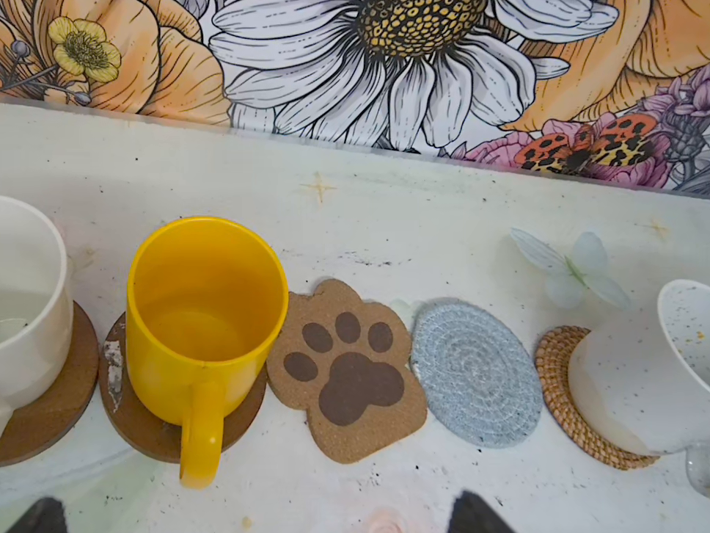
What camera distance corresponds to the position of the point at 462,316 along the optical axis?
0.429m

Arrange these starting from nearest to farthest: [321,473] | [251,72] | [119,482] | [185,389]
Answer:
[185,389] → [119,482] → [321,473] → [251,72]

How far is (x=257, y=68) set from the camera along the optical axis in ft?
1.434

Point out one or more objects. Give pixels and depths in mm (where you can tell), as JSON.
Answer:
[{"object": "bare grey-blue woven coaster", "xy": [473, 374], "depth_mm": 402}, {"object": "speckled cup", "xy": [678, 370], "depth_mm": 343}, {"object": "bare paw-print coaster", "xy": [348, 370], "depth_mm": 362}, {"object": "yellow cup", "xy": [198, 317]}, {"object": "rattan coaster", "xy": [557, 385], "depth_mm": 426}]

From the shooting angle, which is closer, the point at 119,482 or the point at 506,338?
the point at 119,482

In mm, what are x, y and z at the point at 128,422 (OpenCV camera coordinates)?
(-137, 88, 281)

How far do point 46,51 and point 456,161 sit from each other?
42.9 centimetres

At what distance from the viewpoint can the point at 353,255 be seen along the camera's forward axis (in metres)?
0.429

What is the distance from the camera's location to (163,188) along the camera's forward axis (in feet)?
1.288

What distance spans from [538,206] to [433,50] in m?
0.192

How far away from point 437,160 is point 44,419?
1.487 feet

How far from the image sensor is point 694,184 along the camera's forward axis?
691 mm

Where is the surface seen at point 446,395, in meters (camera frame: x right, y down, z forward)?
(0.061, 0.086, 0.383)

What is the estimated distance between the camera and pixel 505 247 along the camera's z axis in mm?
501

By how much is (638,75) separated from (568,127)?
71 millimetres

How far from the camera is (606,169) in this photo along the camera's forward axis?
2.092 feet

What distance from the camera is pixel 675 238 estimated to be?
1.964 feet

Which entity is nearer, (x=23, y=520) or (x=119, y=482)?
(x=23, y=520)
